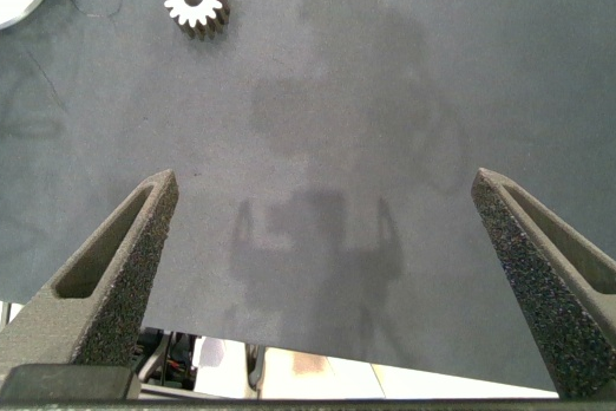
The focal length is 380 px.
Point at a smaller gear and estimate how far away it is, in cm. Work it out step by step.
Location: (196, 4)
Opposite edges: (170, 12), (229, 12)
Size in the image = 229 - 170 = 59 px
True size ≈ 4.2 cm
Depth = focal length · true size / size in the image = 380 · 4.2 / 59 = 27.1 cm
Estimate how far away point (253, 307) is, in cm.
30.2
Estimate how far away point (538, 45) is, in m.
0.289
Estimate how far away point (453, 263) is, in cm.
29.6
